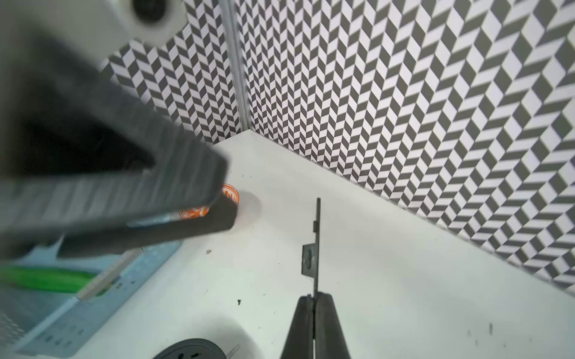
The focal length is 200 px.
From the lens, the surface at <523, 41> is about 29 centimeters away.
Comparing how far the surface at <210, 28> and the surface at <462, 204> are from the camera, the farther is the surface at <210, 28>.
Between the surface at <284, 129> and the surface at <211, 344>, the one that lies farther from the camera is the surface at <284, 129>.
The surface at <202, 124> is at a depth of 67 centimeters.
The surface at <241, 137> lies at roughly 71 centimeters from the camera.
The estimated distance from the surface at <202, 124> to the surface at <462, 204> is 74 centimeters.
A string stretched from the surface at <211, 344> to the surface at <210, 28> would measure 69 centimeters.
